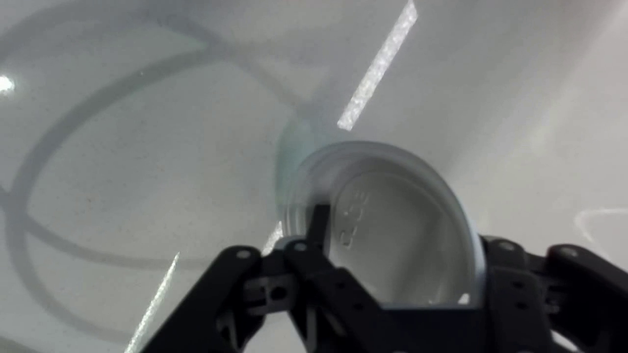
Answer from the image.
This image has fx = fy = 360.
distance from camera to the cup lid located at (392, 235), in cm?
17 cm.
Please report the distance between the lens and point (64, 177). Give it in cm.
14 cm.
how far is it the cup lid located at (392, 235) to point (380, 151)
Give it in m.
0.04 m.
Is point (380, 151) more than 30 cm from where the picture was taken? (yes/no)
No.
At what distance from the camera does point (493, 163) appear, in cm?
18 cm.
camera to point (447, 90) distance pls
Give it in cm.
16 cm.
